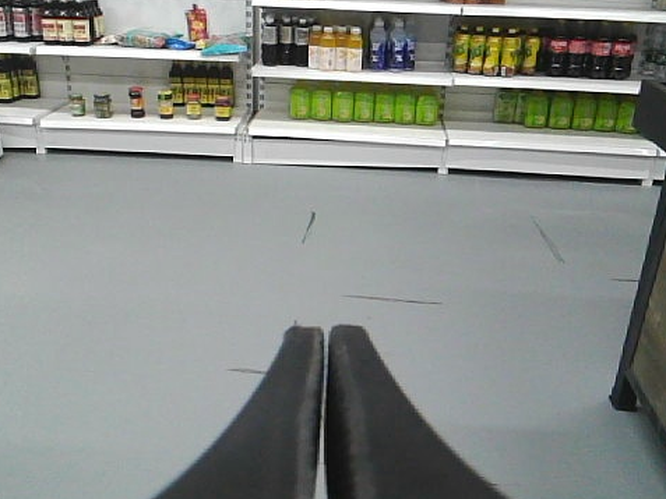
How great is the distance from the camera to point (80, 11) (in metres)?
2.93

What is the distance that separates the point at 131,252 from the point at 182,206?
1.367 ft

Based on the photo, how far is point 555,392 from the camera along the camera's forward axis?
166.9cm

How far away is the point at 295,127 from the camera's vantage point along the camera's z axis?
3.09 m

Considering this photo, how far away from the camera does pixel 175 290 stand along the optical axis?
2.03 metres

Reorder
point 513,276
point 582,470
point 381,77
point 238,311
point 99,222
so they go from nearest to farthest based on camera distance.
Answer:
point 582,470
point 238,311
point 513,276
point 99,222
point 381,77

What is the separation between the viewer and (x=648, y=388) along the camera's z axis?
1.47m

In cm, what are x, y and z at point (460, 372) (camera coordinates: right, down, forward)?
(31.0, 30.2, 172.2)

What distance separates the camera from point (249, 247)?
230.8 cm

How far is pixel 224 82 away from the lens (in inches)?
125.60

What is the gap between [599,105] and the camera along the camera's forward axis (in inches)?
122.28

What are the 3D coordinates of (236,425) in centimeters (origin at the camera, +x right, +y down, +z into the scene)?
(-1.2, 2.1, 8.4)

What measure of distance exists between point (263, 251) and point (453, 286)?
0.63 meters

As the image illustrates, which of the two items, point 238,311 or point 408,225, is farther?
point 408,225

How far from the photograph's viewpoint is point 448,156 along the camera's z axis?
3024 millimetres

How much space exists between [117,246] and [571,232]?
1597 millimetres

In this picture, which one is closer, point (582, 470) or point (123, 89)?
point (582, 470)

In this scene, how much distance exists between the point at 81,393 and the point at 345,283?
82.6cm

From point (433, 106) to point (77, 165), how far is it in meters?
1.59

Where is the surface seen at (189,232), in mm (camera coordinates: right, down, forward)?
(-501, -60, 2401)

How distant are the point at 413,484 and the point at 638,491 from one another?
151.5 cm

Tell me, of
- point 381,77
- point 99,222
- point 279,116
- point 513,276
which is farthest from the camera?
point 279,116

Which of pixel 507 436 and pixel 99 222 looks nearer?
pixel 507 436
